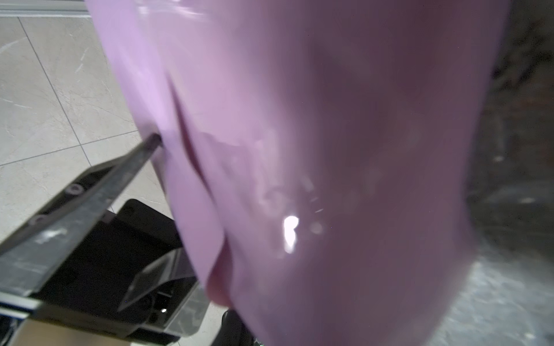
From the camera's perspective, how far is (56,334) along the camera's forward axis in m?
0.094

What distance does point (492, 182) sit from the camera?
0.060m

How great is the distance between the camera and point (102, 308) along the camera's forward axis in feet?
0.318

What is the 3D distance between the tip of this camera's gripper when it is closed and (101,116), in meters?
0.594

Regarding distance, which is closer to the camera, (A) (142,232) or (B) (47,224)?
(B) (47,224)

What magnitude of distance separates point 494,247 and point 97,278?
17.2cm

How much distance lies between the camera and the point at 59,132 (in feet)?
1.463

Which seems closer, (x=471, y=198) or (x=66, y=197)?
(x=471, y=198)

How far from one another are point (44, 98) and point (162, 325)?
1.933ft

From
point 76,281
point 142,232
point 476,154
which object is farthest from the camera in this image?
point 142,232

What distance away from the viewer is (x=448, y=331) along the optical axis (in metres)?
0.088

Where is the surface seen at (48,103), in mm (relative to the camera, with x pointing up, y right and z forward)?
(148, -487, 436)

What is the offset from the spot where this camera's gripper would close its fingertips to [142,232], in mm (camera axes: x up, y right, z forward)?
(13, -83, 38)

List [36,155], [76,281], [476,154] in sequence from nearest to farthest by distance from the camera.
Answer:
[476,154], [76,281], [36,155]

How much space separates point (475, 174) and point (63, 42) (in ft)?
2.357

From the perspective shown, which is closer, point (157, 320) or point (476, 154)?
point (476, 154)

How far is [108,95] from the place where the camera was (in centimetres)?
49.3

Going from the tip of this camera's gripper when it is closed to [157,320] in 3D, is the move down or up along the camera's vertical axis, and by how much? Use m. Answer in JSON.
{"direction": "down", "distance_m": 0.030}

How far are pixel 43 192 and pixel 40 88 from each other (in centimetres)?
21.8

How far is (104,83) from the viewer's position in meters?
0.489

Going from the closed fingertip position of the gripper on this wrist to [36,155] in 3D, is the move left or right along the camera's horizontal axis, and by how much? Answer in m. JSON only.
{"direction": "left", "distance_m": 0.502}

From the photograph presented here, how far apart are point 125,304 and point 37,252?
0.048 metres

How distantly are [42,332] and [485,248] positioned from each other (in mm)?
189

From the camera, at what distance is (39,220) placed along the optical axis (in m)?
0.088

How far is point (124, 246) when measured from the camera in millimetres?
123

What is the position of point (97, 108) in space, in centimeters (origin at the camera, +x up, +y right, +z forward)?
(15.1, -41.4, 48.2)

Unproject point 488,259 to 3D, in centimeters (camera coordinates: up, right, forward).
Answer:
(-2.8, 7.8, 6.8)
